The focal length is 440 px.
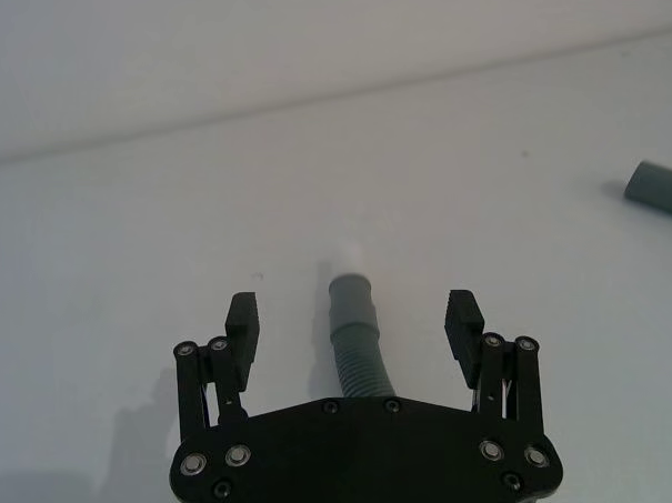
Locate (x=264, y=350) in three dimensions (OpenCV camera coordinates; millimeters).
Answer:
(-40, 55, 244)

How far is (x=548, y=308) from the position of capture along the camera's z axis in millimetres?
263

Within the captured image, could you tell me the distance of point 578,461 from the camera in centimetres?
19.6

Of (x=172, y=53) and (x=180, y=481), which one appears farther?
(x=172, y=53)

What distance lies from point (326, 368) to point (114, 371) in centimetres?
11.4

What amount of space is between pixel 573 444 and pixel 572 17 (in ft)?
1.47

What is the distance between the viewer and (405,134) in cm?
40.5

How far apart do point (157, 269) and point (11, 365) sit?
94mm

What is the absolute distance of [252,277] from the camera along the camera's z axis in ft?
0.93

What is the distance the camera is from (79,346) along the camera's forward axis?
0.24 meters

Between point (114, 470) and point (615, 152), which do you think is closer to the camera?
point (114, 470)

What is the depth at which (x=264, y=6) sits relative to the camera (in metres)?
0.37

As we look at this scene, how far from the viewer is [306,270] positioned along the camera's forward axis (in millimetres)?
287

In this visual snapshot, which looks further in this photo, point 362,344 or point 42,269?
point 42,269

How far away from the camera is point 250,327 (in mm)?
160

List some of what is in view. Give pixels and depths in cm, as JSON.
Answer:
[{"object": "smooth cuff", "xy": [349, 303], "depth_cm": 23.1}, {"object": "table", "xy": [104, 278], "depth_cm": 28.2}]

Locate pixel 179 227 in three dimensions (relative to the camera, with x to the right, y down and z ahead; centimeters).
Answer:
(-11.5, -1.8, 32.0)

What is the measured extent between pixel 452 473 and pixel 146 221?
28.9 cm
